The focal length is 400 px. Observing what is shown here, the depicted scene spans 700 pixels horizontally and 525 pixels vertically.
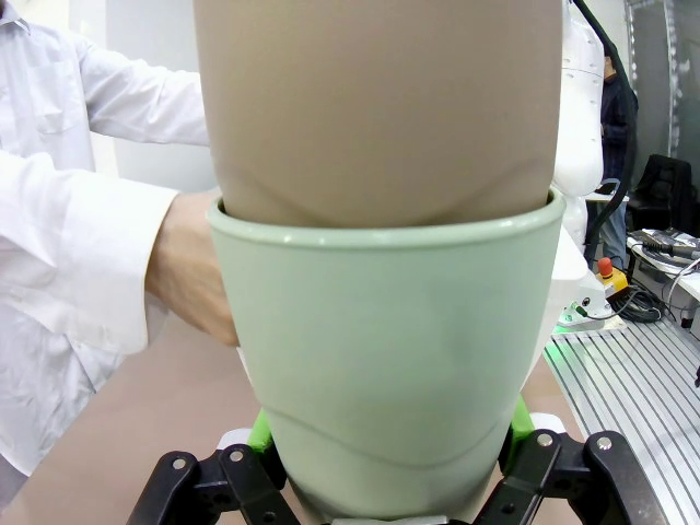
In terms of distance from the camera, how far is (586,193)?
0.662m

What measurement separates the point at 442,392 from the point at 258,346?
36mm

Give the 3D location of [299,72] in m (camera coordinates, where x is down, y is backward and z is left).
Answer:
(-0.027, -0.051, 0.007)

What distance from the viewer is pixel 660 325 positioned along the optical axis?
738mm

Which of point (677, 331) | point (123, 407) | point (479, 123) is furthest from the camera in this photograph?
point (677, 331)

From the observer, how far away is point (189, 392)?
45.7 cm

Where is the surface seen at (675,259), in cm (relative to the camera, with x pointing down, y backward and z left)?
(-2.6, -81.1, -87.0)

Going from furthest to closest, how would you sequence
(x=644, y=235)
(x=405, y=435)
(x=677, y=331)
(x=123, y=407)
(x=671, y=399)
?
(x=644, y=235)
(x=677, y=331)
(x=671, y=399)
(x=123, y=407)
(x=405, y=435)

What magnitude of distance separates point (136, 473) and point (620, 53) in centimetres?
438.5

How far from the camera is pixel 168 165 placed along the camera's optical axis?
199.4 centimetres

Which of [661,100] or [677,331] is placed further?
[661,100]

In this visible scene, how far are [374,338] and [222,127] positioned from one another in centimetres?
4.3

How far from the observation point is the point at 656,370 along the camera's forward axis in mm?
604

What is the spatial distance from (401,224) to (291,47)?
3.1 centimetres

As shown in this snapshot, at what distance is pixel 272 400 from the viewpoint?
3.16 inches

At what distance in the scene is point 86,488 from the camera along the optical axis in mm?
299

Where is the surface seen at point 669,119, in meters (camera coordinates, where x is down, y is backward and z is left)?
(-1.290, -2.441, -2.750)

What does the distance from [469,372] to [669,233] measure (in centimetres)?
133.1

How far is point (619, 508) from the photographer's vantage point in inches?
2.41

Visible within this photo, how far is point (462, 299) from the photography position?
60mm

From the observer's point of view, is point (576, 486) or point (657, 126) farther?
point (657, 126)

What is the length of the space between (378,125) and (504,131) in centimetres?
2.0

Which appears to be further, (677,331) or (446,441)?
(677,331)
